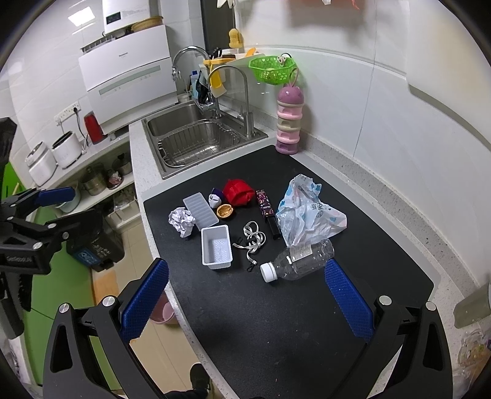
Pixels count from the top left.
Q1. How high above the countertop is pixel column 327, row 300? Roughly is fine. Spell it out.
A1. Zero inches

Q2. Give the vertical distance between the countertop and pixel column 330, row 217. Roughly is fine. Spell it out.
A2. Two inches

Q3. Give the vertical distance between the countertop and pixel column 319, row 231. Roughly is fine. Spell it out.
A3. One inch

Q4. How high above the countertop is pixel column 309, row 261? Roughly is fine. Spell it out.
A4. Two inches

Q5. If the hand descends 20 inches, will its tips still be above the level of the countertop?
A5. Nope

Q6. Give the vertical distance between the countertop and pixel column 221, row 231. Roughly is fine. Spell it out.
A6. One inch

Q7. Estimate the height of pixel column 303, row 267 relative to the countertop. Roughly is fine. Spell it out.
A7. Two inches

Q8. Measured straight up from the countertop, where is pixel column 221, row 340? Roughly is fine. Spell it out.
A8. Zero inches

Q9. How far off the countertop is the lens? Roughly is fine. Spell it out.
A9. Thirteen inches

